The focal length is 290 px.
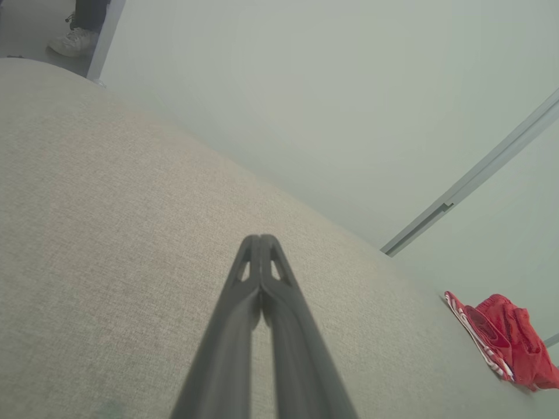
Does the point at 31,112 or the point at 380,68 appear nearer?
the point at 31,112

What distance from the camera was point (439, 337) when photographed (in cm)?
42.8

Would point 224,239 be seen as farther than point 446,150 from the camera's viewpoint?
No

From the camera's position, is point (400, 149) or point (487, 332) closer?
point (487, 332)

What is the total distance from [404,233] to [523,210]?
0.37m

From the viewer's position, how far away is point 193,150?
41.8cm

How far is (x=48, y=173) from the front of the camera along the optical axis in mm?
225

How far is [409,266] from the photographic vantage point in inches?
40.32

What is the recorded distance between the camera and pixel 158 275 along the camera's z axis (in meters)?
0.22

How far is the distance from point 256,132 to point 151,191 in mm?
519

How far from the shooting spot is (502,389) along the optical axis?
0.44 metres

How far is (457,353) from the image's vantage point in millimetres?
427

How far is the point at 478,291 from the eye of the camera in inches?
43.04

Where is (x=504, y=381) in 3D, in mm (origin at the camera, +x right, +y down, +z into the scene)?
(381, 291, 470)

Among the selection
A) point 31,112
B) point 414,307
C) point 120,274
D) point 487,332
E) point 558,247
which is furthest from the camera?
point 558,247

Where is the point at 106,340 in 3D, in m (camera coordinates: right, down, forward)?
(-0.106, 0.081, 0.165)

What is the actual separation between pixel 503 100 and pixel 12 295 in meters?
0.99

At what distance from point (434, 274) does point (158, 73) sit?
108.1 cm

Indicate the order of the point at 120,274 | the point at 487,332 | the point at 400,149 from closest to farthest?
the point at 120,274
the point at 487,332
the point at 400,149

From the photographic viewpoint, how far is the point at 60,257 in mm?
182

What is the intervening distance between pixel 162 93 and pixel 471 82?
75.8 cm

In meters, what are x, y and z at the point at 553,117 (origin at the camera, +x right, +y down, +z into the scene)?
(0.723, -0.245, 0.766)

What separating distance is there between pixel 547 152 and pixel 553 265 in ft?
1.60
